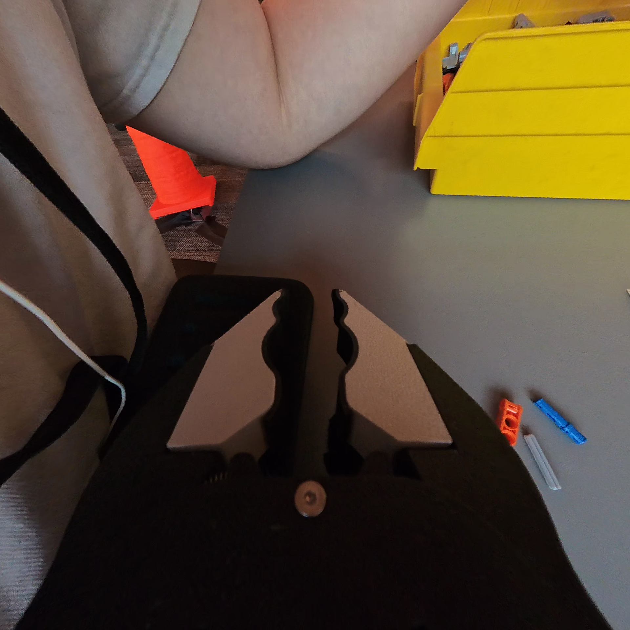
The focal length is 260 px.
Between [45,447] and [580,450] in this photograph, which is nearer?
[45,447]

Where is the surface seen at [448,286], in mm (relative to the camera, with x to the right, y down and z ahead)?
(91, -19, 181)

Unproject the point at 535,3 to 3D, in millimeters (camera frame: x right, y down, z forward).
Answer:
(203, -286, 243)

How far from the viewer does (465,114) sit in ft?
0.529

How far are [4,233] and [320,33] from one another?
215 mm

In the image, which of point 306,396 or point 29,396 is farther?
point 306,396

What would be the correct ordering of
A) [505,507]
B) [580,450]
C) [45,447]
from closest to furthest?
[505,507] < [45,447] < [580,450]

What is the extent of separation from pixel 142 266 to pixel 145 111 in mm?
112

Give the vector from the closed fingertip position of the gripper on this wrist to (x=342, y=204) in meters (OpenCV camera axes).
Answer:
(0.025, -0.083, 0.077)

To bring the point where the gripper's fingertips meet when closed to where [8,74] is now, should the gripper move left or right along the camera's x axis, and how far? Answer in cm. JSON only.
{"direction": "left", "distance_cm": 12.1}

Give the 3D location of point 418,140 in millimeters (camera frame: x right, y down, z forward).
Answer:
(75, -126, 191)

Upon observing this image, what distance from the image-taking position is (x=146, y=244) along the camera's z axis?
169mm

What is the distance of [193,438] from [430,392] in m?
0.065

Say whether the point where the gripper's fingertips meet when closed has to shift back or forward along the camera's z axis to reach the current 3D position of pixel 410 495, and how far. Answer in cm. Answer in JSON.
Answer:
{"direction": "back", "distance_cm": 10.3}

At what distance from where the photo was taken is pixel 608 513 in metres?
0.119

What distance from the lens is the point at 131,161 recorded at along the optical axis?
1.551 m

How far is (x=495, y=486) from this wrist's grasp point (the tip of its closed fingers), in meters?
0.116

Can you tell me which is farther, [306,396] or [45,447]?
[306,396]

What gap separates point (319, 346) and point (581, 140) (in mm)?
207

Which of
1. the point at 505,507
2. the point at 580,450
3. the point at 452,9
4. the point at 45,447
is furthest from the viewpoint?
the point at 452,9

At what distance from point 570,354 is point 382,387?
0.483 ft

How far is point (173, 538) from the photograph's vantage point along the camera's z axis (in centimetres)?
4.5

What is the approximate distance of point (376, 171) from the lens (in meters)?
0.245

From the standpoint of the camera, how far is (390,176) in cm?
23.9

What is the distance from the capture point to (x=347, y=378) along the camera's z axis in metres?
0.081

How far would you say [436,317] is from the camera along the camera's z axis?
17.2 centimetres

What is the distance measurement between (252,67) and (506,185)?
0.668ft
